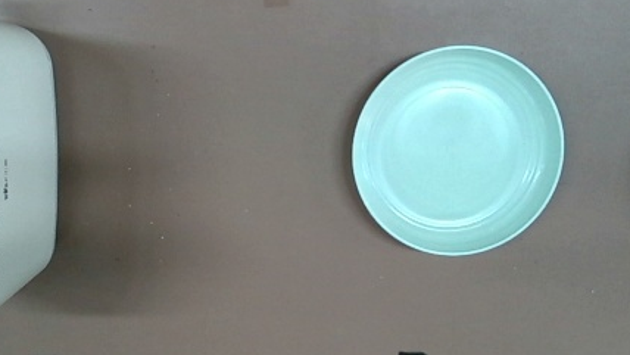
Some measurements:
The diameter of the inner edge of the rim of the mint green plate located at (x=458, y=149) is 18.3 centimetres.
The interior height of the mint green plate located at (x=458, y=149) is 1.2 centimetres.
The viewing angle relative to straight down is 11°.
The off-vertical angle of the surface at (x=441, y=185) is 88°.
